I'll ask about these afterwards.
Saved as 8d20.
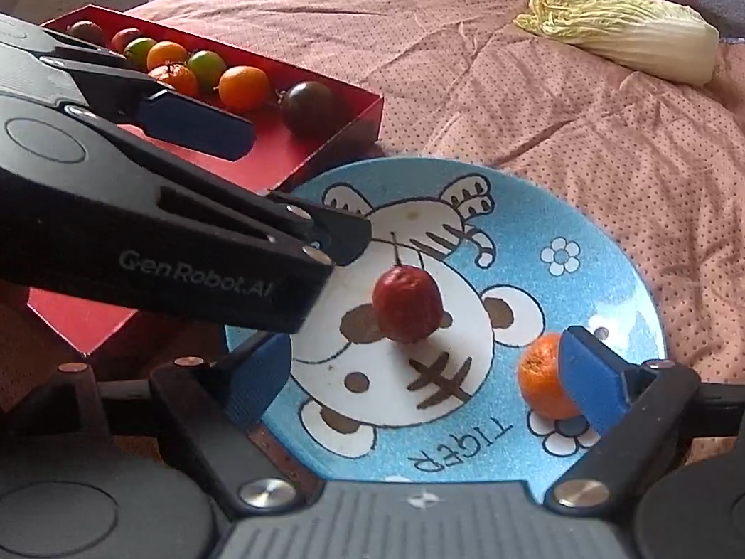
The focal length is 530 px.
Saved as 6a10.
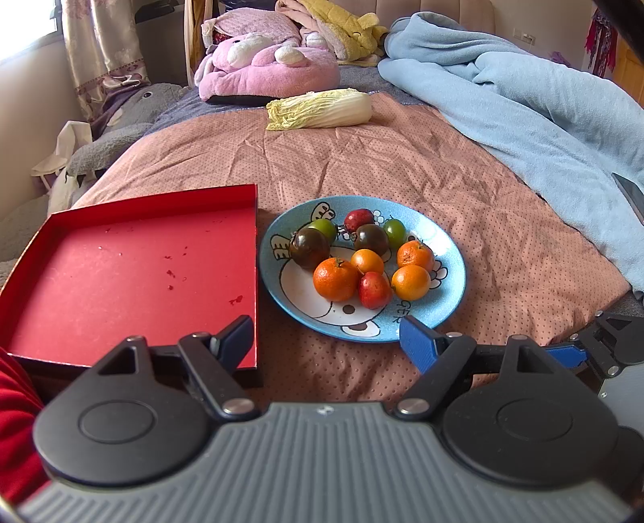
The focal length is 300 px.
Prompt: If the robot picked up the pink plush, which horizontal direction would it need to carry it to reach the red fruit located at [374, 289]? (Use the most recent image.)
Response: right

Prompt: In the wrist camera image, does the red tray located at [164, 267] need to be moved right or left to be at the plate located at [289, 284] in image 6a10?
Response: right

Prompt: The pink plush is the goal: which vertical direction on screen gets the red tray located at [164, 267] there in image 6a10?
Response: up

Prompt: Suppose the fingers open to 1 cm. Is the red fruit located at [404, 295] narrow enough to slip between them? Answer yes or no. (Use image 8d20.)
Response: no

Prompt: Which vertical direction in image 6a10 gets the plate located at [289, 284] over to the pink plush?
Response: up

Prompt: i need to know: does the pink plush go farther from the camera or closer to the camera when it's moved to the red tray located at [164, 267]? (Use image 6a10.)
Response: closer

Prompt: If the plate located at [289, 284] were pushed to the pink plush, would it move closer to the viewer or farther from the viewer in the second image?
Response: farther

